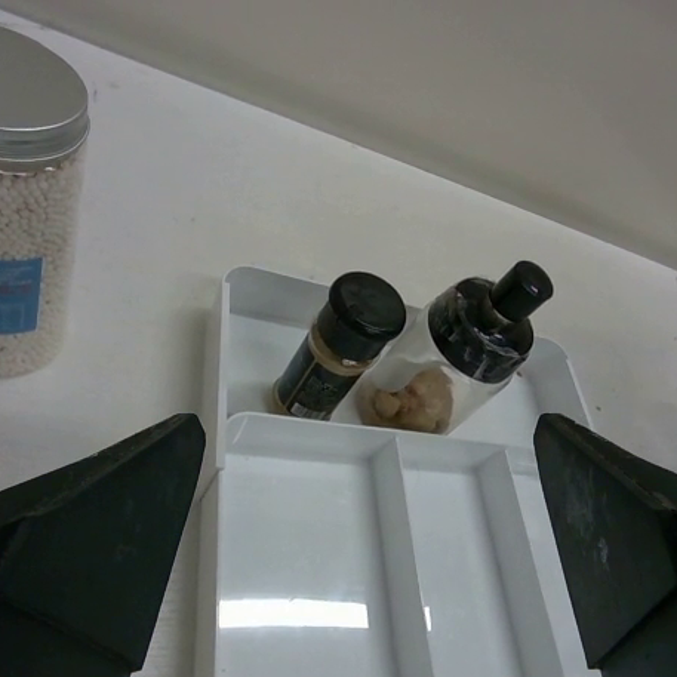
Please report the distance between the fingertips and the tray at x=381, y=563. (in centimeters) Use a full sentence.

Measured from the fingertips, the tray at x=381, y=563 is 19.7 cm away.

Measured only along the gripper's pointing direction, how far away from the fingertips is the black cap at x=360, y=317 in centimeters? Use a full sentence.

The forward distance from the fingertips along the gripper's axis to the black cap at x=360, y=317 is 10.8 cm.

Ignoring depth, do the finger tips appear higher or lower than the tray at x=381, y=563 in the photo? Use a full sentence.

The finger tips are higher in the photo.

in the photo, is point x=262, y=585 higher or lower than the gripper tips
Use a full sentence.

In the photo, point x=262, y=585 appears lower than the gripper tips.

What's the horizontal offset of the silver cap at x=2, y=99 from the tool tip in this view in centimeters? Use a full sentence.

The left-right offset of the silver cap at x=2, y=99 with respect to the end effector is 12.2 cm left.

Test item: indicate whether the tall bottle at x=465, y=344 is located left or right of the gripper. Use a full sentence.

With the gripper as reference, the tall bottle at x=465, y=344 sits to the right.

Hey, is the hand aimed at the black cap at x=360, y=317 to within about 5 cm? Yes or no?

No

